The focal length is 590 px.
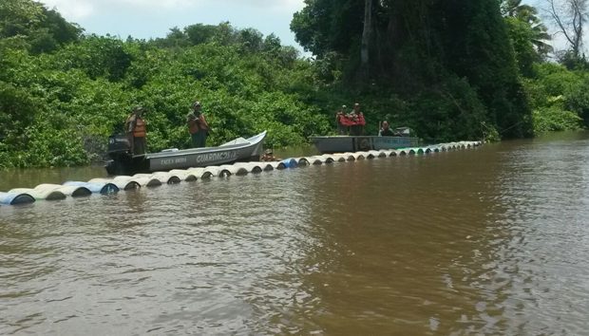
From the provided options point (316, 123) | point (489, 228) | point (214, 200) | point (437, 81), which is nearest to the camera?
point (489, 228)

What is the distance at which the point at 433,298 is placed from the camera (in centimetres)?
455

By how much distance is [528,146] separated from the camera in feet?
79.2

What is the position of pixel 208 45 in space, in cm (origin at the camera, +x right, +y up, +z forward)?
(-472, 675, 3241)

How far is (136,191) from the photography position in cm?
1096

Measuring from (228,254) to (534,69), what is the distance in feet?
177

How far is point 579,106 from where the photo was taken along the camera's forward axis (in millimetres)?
49438

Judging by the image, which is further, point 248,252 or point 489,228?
point 489,228

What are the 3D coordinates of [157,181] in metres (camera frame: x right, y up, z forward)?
(-2.74, -0.28, 11.79)

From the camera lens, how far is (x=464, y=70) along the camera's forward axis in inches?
1340

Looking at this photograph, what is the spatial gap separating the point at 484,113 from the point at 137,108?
21.5 meters

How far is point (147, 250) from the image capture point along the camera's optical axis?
20.2 ft

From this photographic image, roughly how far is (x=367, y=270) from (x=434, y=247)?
117cm

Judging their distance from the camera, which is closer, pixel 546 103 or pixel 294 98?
pixel 294 98

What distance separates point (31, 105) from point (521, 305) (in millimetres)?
16508

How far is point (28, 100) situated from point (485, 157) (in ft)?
46.3

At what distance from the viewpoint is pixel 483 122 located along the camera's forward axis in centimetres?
2956

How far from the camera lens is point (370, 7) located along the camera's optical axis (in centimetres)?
3164

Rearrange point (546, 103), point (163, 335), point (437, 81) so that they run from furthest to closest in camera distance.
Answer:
point (546, 103), point (437, 81), point (163, 335)

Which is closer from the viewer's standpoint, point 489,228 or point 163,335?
point 163,335

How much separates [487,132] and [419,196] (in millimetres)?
21243

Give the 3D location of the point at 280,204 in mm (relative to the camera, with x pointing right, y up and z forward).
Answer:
(-212, -564, 9102)

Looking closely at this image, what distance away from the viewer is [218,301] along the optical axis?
4512mm
